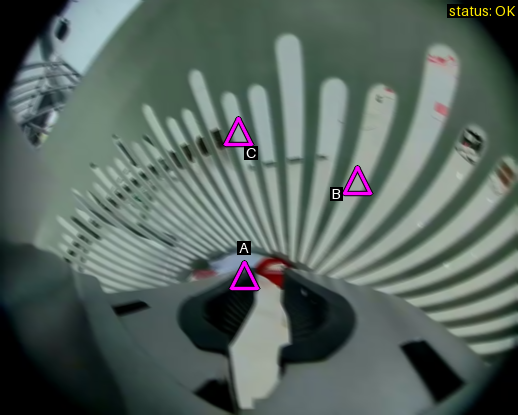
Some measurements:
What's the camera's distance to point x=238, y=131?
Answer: Estimated at 29.0 cm.
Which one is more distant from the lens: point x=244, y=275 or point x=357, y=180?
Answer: Point x=357, y=180 is the more distant one.
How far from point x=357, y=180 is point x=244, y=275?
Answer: They're about 34.8 cm apart.
